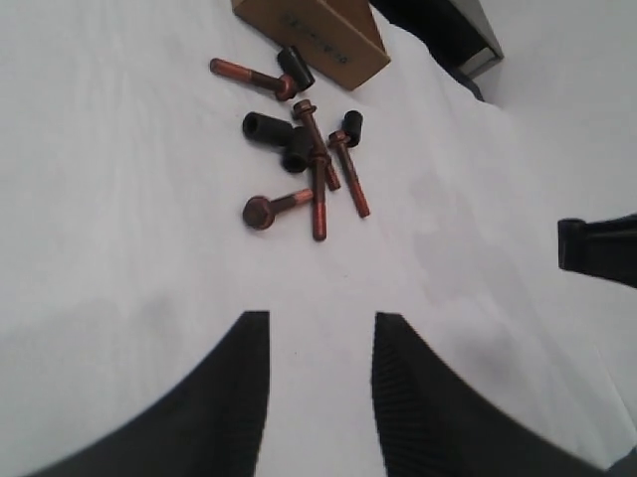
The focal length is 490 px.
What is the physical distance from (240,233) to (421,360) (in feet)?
0.678

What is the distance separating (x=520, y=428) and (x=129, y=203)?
0.688 feet

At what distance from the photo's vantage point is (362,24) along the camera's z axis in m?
0.506

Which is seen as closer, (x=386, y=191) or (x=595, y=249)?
(x=595, y=249)

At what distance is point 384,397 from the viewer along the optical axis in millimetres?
103

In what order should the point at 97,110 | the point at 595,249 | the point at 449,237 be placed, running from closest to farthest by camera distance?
the point at 97,110 < the point at 595,249 < the point at 449,237

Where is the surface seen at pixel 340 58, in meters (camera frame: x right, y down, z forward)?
(0.019, -0.141, 0.437)

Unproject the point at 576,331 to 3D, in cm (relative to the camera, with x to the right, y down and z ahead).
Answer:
(37.0, 16.5, 71.4)

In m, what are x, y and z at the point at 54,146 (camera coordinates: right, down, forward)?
(-0.119, -0.032, 0.222)

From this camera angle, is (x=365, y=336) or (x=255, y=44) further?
(x=255, y=44)

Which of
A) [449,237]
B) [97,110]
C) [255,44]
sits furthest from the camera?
[449,237]

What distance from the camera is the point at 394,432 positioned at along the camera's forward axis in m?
0.095

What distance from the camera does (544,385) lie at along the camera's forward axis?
534 millimetres

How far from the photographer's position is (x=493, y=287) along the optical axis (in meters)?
0.547

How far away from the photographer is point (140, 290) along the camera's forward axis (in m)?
0.223

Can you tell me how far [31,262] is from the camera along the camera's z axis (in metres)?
0.193

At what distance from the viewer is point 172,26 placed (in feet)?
1.056

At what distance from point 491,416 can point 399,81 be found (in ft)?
1.874

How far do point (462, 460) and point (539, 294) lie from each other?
0.663 meters

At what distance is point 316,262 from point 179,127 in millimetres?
122

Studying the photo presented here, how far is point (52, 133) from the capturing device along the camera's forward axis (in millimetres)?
224

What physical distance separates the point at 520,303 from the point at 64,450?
0.527m

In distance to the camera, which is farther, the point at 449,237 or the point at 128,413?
the point at 449,237
